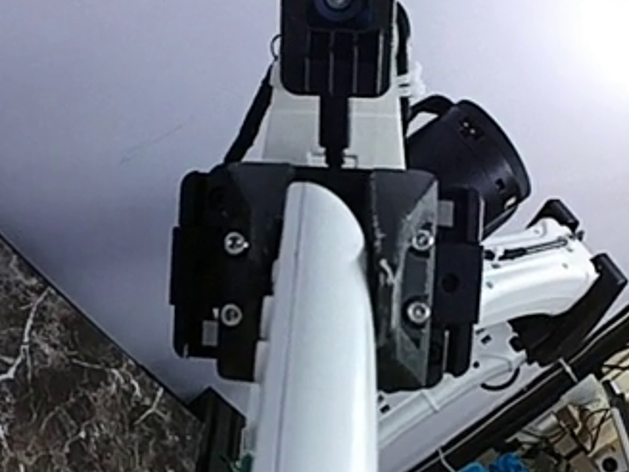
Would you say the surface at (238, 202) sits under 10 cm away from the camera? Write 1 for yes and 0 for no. 0
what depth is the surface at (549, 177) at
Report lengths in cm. 72.0 cm
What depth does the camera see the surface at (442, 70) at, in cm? 68.1 cm
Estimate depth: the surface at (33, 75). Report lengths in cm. 66.4 cm
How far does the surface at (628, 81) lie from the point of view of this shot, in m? 0.691 m
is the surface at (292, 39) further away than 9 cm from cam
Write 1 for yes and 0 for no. 1
